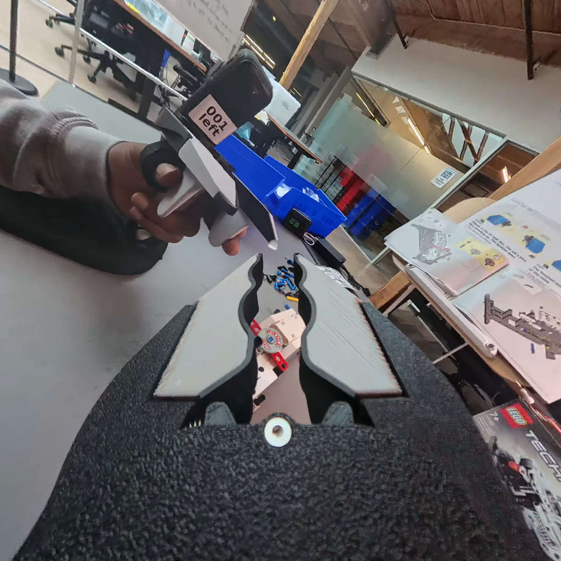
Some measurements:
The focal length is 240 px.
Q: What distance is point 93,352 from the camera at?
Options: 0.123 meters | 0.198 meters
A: 0.198 meters
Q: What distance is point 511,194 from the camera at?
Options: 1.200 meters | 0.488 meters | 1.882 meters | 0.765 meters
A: 0.488 meters
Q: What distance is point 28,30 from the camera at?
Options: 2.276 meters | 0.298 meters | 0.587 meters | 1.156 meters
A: 2.276 meters
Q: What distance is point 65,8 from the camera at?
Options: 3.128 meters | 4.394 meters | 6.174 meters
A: 3.128 meters
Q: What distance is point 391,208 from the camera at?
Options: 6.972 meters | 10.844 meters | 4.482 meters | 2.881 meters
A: 4.482 meters
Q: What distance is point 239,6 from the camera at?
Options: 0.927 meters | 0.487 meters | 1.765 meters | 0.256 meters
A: 1.765 meters
